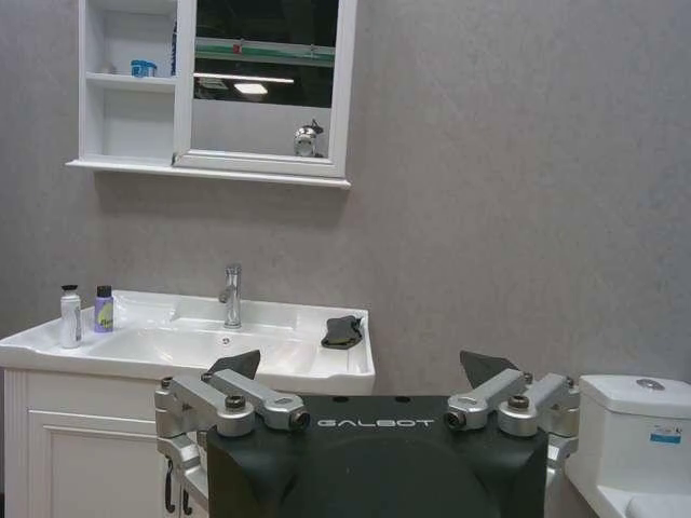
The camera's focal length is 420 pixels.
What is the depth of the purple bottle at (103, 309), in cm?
112.3
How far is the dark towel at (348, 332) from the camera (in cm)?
113.6
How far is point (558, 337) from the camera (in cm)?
127.3
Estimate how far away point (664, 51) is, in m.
1.148
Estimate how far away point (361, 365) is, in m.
0.951
